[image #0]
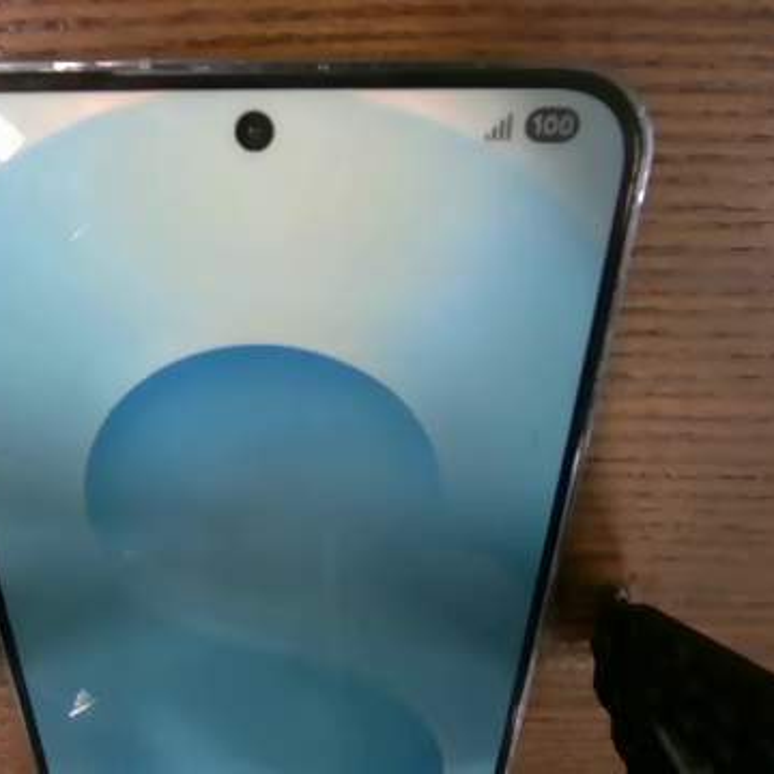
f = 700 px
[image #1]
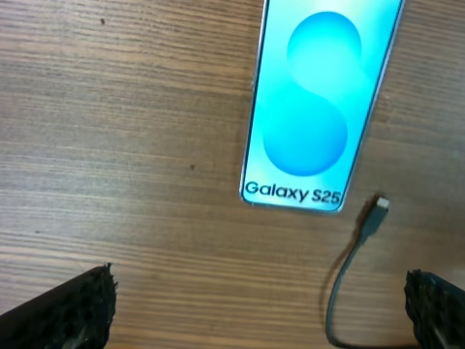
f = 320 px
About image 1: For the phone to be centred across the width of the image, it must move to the left.
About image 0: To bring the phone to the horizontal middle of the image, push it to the right.
